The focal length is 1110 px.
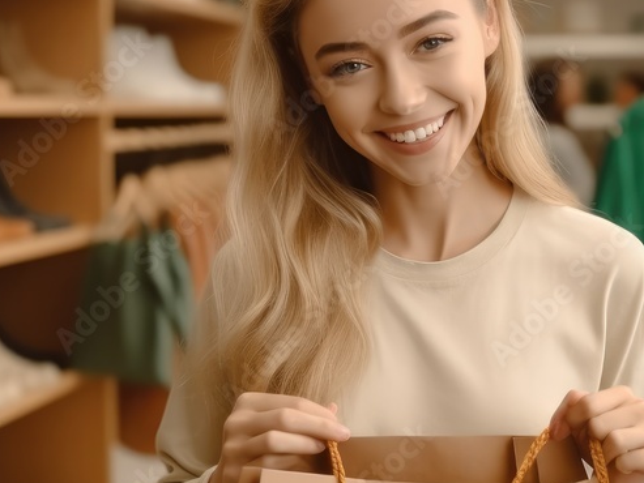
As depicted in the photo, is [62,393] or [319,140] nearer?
[319,140]

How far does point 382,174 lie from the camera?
45.8 inches

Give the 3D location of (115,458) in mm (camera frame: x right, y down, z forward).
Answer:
(-602, 638, 3304)

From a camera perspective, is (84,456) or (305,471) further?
(84,456)

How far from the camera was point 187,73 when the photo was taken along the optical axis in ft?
14.5

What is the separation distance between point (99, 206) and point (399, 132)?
225cm

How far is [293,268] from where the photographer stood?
110 centimetres

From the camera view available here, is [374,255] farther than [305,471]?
Yes

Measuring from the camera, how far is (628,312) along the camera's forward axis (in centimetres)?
105

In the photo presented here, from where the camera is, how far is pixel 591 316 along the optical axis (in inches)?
41.6

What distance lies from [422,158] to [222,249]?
0.25 meters

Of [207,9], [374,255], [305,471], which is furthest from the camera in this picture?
[207,9]

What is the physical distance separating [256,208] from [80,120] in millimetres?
2085

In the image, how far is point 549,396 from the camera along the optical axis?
1039mm

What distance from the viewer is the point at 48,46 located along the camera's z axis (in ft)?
10.4

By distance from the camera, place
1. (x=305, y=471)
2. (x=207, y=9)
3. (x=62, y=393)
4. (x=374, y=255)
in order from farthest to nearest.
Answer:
(x=207, y=9) → (x=62, y=393) → (x=374, y=255) → (x=305, y=471)

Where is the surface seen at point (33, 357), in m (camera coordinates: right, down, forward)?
(-0.77, 0.31, 3.03)

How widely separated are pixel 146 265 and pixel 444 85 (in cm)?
218

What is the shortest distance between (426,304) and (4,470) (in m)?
2.46

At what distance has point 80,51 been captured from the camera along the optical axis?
10.3 feet

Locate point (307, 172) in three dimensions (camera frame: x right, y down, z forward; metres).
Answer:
(-0.01, -0.07, 1.16)

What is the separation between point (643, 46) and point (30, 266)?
2.72 meters

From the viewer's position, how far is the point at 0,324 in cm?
322
